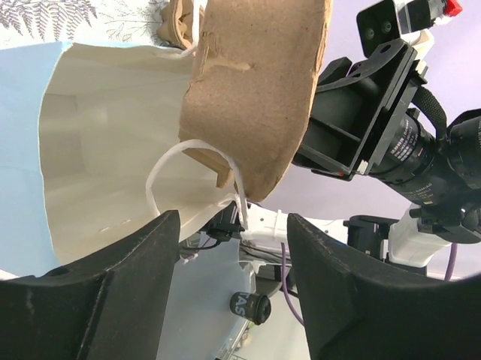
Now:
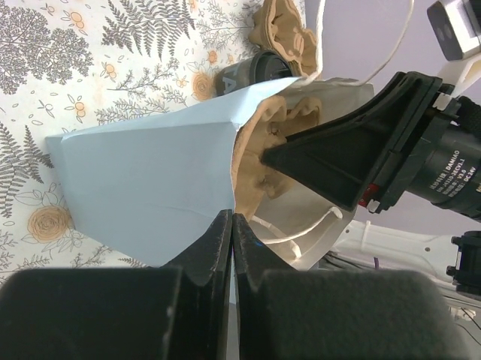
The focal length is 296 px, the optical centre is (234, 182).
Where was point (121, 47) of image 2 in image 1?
[7, 27]
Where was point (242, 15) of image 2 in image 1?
[149, 10]
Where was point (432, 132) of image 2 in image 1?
moved
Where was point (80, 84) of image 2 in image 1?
out of view
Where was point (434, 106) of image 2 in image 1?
moved
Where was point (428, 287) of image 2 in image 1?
on the gripper
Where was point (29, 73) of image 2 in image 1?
out of view
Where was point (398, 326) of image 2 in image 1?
on the gripper
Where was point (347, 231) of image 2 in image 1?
[262, 219]
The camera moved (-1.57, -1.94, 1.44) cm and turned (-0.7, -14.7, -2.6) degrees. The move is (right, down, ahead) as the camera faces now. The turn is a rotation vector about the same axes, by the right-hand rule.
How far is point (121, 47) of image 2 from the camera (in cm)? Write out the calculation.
Same point in image 1: (7, 27)
Lens distortion: small
Without the rotation = (7, 27) rotated by (0.7, 14.7, 2.6) degrees = (115, 37)
Parallax in y = 37 − 47 = -10 px
Pixels from centre = 37 − 182 = -145 px
Depth = (focal length × move down − pixels from centre × move ahead) / parallax = (296 × (-1.94) − (-145) × 1.44) / (-10) = (-574.24 − (-208.8)) / (-10) = -365.44 / (-10) = 36.5 cm
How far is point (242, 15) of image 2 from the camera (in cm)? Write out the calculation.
Same point in image 1: (149, 10)
Lens distortion: small
Without the rotation = (149, 10) rotated by (0.7, 14.7, 2.6) degrees = (234, 9)
Parallax in x = 234 − 242 = -8 px, too small to triangulate
Depth ≈ 52.3 cm
